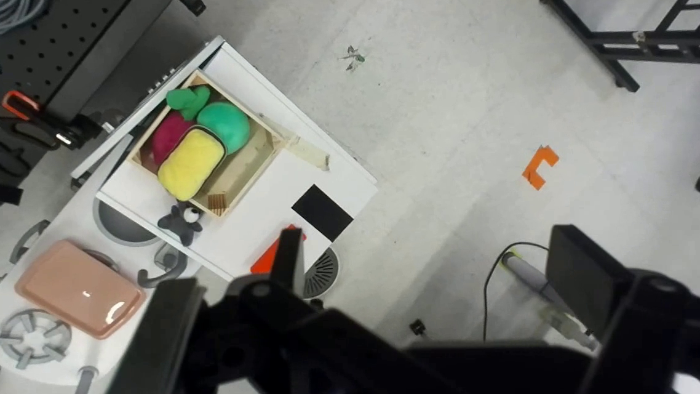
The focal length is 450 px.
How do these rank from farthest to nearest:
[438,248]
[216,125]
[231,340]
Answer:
[438,248]
[216,125]
[231,340]

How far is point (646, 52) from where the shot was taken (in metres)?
1.315

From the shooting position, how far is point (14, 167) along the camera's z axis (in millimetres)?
636

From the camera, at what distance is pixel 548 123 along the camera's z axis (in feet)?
5.348

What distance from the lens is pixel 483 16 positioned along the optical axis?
1476 millimetres

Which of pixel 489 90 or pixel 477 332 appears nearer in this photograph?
pixel 489 90

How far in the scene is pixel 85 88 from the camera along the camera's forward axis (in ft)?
2.073

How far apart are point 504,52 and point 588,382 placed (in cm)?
161.3

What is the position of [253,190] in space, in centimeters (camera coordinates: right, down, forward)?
(-13.3, -0.9, 62.0)

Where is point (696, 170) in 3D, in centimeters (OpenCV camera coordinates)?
(143.5, -10.8, 188.1)

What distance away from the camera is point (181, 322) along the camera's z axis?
10.0 centimetres

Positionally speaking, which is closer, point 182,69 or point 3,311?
point 182,69

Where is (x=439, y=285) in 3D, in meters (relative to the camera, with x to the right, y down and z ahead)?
(0.339, 0.334, 1.712)

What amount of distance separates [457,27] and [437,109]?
0.266 metres

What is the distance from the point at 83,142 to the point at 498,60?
51.68 inches

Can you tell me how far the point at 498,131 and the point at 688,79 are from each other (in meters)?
0.799

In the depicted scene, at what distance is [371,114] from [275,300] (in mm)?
1388

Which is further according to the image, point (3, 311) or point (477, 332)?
point (477, 332)

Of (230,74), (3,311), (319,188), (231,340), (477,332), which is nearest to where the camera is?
(231,340)

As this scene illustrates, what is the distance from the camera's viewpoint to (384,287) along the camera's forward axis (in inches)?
64.76

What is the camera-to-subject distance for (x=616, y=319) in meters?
0.096

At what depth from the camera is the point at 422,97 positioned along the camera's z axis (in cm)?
149.6

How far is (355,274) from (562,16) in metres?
1.111
